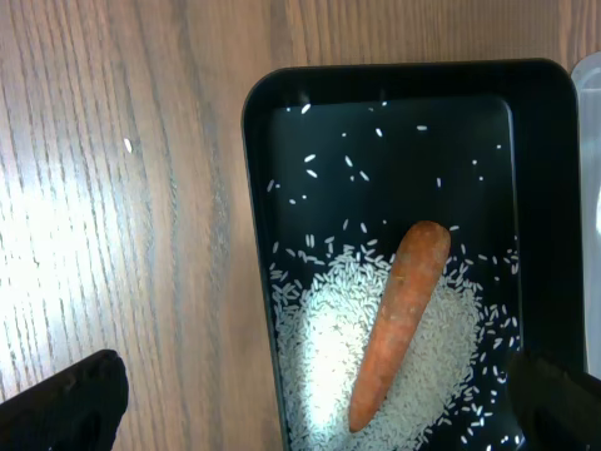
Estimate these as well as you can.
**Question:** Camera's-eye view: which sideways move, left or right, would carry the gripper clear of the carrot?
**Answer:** left

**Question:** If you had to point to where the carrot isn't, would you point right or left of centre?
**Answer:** left

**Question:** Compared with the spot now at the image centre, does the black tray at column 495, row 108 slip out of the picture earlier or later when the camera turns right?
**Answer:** later

